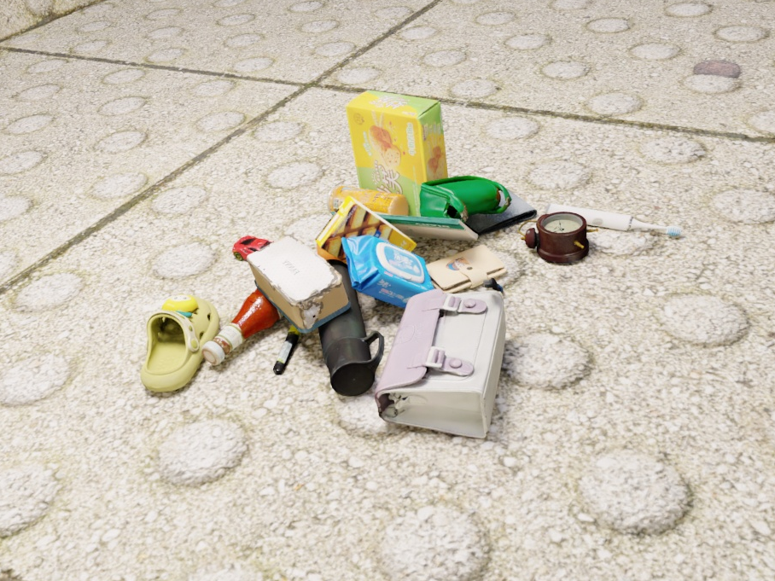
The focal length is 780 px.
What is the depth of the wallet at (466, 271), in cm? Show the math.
Edge pixels: (433, 282), (499, 258)
Real size ≈ 11.0 cm
Size in the image = √((499 - 433)² + (282 - 258)²) = 70 px
Distance from the camera = focal length · real size / size in the image = 780 · 11.0 / 70 = 122.6 cm
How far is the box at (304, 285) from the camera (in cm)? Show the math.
Edge pixels: (265, 246), (334, 318)
Real size ≈ 14.2 cm
Size in the image = √((334 - 265)² + (318 - 246)²) = 100 px
Distance from the camera = focal length · real size / size in the image = 780 · 14.2 / 100 = 110.8 cm
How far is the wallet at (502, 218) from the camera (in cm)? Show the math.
Edge pixels: (474, 231), (526, 202)
Real size ≈ 10.5 cm
Size in the image = √((526 - 474)² + (231 - 202)²) = 60 px
Distance from the camera = focal length · real size / size in the image = 780 · 10.5 / 60 = 136.5 cm
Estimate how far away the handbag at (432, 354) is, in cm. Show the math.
Edge pixels: (439, 290), (439, 431)
Real size ≈ 18.5 cm
Size in the image = 431 - 290 = 141 px
Distance from the camera = focal length · real size / size in the image = 780 · 18.5 / 141 = 102.3 cm
